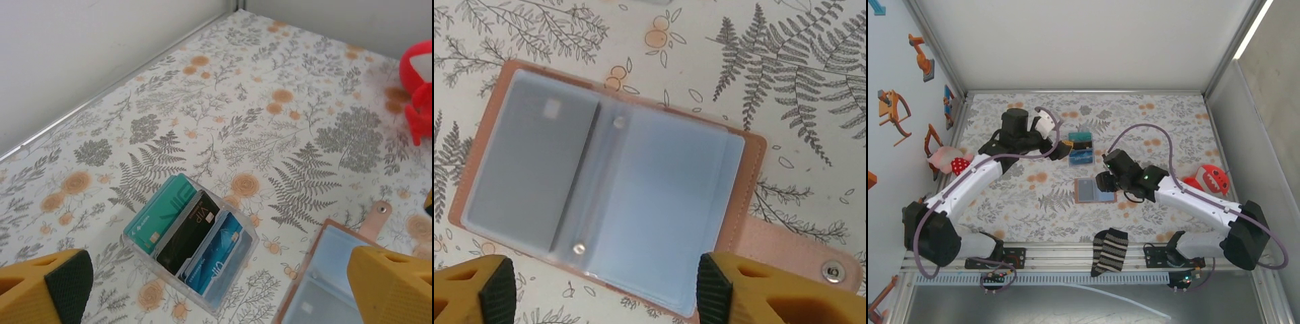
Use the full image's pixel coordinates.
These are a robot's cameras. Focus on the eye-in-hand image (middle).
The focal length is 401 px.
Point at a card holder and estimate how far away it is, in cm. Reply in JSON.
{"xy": [680, 190], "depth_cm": 20.9}
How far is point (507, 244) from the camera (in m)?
0.224
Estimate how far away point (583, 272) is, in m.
0.218
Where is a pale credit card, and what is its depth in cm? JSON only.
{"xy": [532, 166], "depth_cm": 22.6}
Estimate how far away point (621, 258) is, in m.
0.214
